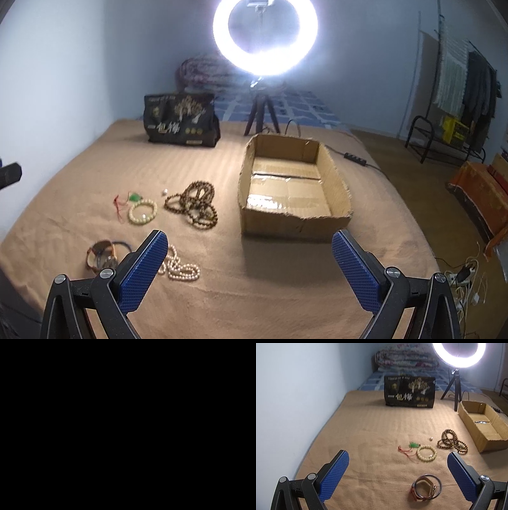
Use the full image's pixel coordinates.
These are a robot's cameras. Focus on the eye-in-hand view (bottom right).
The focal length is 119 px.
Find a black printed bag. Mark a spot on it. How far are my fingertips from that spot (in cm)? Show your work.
Where the fingertips would meet: pixel (396, 449), depth ≈ 13.1 cm
Black printed bag: pixel (409, 392), depth ≈ 53.4 cm
Ahead = object depth - fingertip depth = 53.4 - 13.1 = 40.3 cm
Right of the fingertips ≈ 5.7 cm
Down from the fingertips ≈ -15.6 cm
Total distance = sqrt(ahead^2 + right^2 + down^2) = sqrt(40.3^2 + 5.7^2 + (-15.6)^2) = 43.6 cm
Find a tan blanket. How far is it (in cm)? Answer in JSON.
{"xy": [367, 431], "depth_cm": 42.4}
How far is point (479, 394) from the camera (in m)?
0.720
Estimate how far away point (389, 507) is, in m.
0.210
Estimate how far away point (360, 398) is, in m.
0.640
